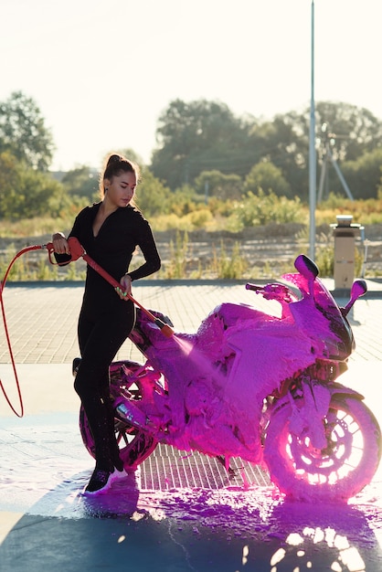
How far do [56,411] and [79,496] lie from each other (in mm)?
2193

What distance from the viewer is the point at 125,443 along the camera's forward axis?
572cm

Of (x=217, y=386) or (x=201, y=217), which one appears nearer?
(x=217, y=386)

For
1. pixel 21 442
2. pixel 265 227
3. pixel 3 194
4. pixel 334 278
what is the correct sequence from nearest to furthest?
1. pixel 21 442
2. pixel 334 278
3. pixel 265 227
4. pixel 3 194

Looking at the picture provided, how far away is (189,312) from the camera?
46.4 feet

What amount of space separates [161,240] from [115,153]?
1229 inches

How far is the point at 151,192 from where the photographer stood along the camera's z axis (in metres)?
54.2

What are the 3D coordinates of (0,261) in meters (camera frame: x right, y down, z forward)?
(-4.55, -0.58, 23.64)

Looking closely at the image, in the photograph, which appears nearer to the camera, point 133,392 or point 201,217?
point 133,392

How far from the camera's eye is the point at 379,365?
9.38m

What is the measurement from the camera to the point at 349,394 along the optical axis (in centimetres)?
478

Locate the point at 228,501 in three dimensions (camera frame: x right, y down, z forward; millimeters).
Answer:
(186, 1081, 4977)

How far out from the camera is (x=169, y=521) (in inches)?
184

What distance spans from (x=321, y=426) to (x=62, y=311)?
10.3 m

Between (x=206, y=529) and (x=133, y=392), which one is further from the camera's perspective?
(x=133, y=392)

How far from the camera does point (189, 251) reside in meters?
31.7

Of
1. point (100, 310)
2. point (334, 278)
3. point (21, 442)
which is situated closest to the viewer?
point (100, 310)

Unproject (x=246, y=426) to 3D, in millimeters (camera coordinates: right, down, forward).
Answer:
(271, 688, 4859)

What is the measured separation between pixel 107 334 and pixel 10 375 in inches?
161

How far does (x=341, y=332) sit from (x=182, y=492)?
1190mm

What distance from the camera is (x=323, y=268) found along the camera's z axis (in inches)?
805

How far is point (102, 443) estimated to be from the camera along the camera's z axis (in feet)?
16.7

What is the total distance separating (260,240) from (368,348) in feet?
84.5
